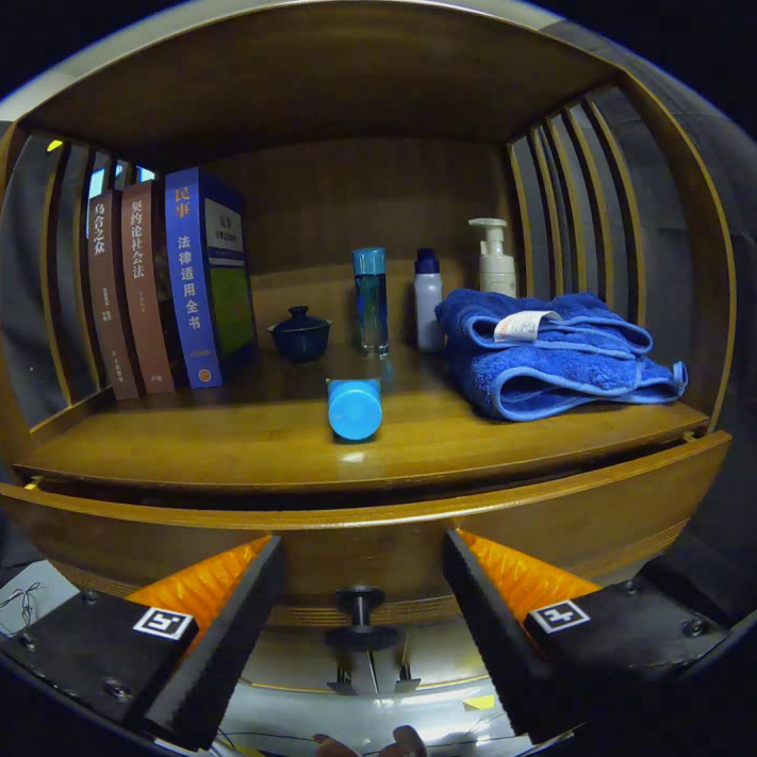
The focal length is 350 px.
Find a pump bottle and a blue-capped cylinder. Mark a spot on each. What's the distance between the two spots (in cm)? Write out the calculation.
Pump bottle: at (495, 259), depth: about 40.4 cm
Blue-capped cylinder: at (354, 408), depth: about 20.8 cm
Gap in the image plane: about 28.1 cm
Depth gap = 40.4 - 20.8 = 19.6 cm
Straight-line distance = sqrt(gap in the image plane^2 + depth gap^2) = sqrt(28.1^2 + 19.6^2) = 34.3 cm
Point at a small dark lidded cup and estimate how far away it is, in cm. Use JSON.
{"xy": [300, 332], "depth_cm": 40.0}
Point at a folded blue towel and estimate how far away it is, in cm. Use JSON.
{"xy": [556, 354], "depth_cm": 22.1}
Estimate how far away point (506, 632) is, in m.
0.064
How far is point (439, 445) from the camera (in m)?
0.205
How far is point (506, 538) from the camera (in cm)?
13.4
